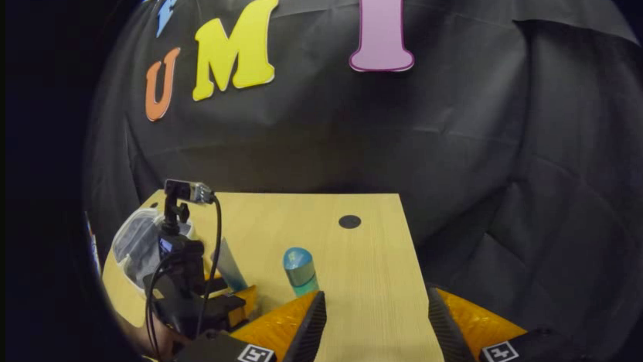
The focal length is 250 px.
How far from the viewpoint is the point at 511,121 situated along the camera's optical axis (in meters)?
0.591

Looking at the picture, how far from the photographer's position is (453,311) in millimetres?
97

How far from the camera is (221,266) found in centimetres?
34.3

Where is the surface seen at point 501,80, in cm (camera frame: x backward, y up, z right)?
(-52.4, 35.8, 52.0)

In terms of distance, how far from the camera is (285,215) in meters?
0.671

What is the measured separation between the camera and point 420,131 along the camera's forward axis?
63.0 centimetres

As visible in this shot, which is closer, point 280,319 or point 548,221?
point 280,319

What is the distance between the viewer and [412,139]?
64.4cm

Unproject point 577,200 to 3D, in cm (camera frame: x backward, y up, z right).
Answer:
(-39.5, -6.2, 71.3)

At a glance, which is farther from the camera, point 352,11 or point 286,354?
point 352,11

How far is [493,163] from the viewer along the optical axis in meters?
0.650

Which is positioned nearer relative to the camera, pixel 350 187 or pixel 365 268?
pixel 365 268

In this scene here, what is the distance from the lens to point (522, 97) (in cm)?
54.9

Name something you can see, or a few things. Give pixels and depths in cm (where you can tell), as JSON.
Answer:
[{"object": "bottle", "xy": [300, 270], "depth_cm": 28.0}, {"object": "tube", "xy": [229, 270], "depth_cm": 35.4}, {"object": "suitcase", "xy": [133, 234]}]

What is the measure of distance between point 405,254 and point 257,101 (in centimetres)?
61.1

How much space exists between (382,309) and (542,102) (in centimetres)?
81.0

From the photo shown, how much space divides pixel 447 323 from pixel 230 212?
0.722 metres

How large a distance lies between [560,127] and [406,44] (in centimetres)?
54.1
